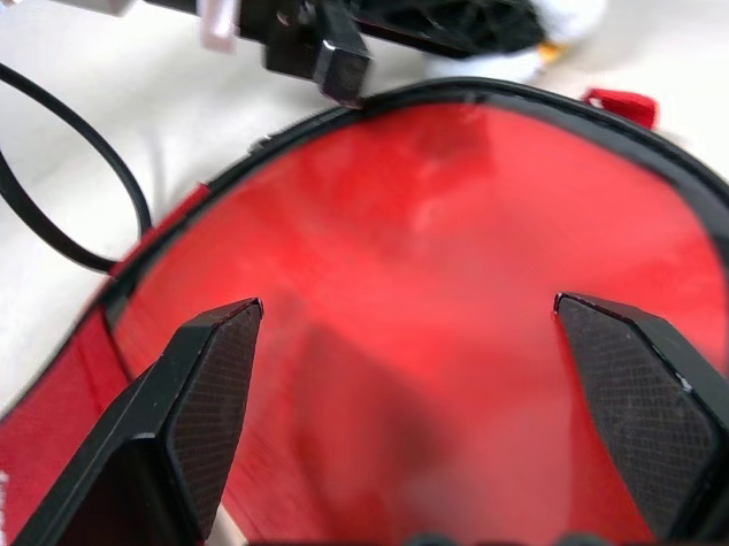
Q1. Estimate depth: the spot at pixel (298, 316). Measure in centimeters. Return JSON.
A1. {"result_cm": 12.9}

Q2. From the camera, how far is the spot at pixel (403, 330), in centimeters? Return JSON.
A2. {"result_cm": 11.6}

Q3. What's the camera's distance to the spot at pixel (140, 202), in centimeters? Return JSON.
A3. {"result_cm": 20.2}

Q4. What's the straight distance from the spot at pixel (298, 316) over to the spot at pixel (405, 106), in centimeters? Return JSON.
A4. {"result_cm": 8.7}

